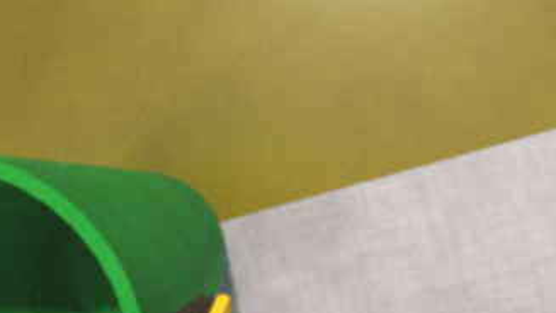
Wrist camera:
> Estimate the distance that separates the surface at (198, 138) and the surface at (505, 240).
11.0 centimetres
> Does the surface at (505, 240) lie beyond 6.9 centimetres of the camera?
yes
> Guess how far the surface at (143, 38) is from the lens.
18.8 centimetres
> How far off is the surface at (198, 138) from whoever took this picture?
18.7 centimetres
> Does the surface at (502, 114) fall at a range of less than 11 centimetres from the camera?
no
